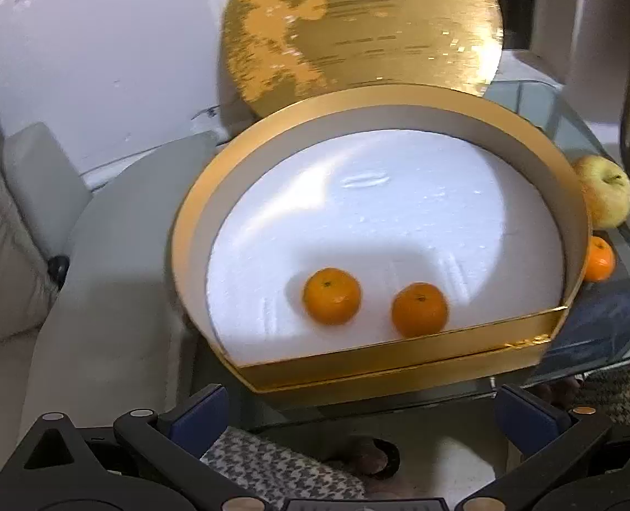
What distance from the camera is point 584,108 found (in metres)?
0.576

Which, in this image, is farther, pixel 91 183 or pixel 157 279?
pixel 91 183

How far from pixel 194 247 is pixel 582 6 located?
0.646 meters

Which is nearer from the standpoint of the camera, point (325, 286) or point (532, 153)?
point (325, 286)

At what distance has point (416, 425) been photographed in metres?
0.605

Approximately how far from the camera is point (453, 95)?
412 millimetres

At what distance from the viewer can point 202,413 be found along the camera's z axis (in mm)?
113

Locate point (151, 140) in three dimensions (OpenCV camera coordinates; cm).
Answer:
(-27.1, -18.9, 61.8)

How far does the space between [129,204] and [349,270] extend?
1.047 feet

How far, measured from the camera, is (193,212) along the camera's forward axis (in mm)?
387

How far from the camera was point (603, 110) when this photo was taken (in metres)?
0.564

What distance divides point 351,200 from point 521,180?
0.592ft

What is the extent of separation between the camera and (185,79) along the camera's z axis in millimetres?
550

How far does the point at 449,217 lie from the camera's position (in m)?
0.375

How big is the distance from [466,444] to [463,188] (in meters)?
0.417

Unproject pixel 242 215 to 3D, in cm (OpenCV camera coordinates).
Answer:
(-7.8, -4.3, 43.5)

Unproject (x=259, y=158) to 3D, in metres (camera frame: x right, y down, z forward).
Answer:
(-0.064, -0.109, 0.453)

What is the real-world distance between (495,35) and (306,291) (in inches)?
16.05

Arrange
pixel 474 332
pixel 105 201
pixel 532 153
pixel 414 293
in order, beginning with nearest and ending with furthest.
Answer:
pixel 474 332 → pixel 414 293 → pixel 532 153 → pixel 105 201

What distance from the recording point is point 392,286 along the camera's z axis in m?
0.339

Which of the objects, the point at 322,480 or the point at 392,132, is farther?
the point at 392,132

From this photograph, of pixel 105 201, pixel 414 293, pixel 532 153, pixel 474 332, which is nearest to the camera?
pixel 474 332

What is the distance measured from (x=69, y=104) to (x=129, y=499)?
680 millimetres
